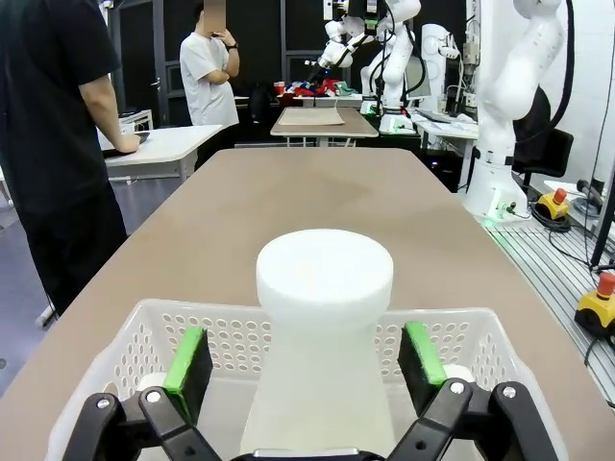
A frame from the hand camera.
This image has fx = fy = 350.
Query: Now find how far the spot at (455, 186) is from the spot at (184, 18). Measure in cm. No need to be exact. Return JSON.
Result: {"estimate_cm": 434}
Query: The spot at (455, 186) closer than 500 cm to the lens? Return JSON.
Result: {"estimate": true}
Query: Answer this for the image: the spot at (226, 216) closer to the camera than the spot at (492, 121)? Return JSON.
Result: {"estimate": true}
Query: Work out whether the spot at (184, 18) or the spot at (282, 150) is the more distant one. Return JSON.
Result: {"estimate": "spot at (184, 18)"}
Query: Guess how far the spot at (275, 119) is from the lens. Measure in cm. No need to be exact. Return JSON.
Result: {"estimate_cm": 441}
